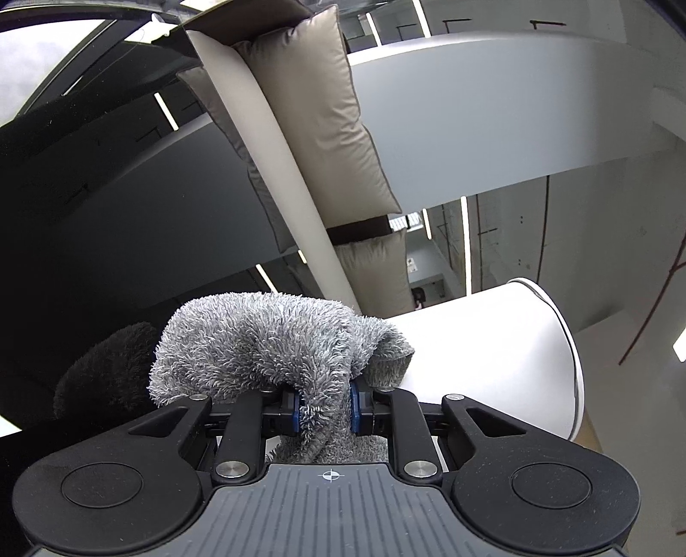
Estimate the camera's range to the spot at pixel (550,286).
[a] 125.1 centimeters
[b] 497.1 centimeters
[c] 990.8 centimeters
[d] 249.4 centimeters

[b] 497.1 centimeters

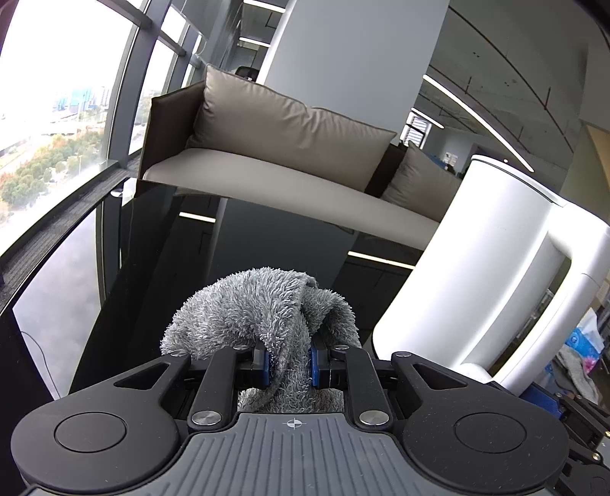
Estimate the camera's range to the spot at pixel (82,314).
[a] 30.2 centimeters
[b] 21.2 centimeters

[b] 21.2 centimeters

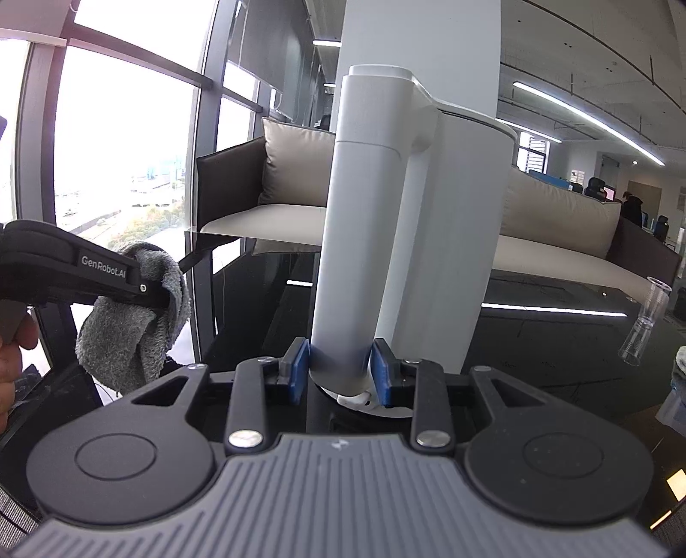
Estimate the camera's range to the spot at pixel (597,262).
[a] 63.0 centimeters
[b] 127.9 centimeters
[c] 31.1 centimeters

[b] 127.9 centimeters

